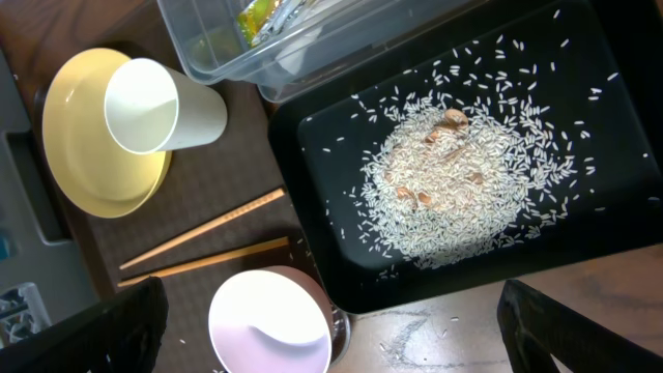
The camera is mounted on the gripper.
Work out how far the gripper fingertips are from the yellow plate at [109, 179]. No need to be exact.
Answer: about 39 centimeters
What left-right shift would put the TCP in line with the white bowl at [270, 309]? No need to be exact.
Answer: left: 6 centimeters
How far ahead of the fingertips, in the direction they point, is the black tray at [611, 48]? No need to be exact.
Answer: about 19 centimeters
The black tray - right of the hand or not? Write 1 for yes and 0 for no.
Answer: 1
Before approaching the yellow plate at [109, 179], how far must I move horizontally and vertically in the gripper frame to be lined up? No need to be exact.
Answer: left: 26 centimeters, down: 9 centimeters
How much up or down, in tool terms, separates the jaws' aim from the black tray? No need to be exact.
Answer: up: 6 centimeters
